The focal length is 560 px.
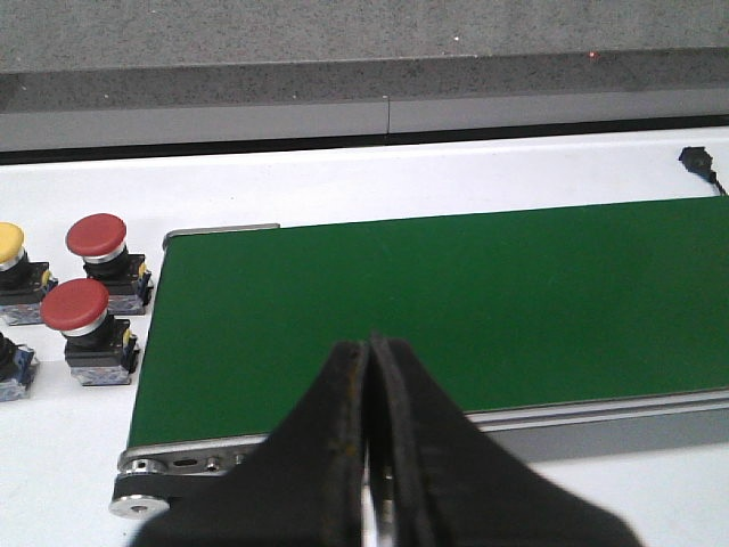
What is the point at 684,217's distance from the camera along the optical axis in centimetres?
39.4

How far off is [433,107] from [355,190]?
11.4 cm

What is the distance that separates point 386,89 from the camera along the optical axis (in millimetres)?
518

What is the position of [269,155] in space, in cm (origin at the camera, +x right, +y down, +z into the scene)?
(-9.5, -9.2, 55.4)

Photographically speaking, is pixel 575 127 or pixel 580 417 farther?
pixel 575 127

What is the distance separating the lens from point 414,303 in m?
0.34

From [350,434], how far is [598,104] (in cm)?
56.6

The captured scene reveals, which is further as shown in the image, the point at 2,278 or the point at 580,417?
the point at 2,278

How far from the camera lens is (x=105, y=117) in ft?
1.72

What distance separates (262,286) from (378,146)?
260 mm

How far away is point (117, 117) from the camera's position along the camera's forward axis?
0.53 meters

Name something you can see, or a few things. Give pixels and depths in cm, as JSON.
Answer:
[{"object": "white worktop", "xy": [68, 456], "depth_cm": 34.4}]

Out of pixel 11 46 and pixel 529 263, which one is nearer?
pixel 529 263

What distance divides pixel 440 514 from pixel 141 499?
0.820 ft

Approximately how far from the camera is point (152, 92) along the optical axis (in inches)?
19.81

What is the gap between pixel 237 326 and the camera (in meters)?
0.33

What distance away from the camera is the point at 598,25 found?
0.54 m

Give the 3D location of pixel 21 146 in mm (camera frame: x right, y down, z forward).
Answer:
(-331, -98, 541)
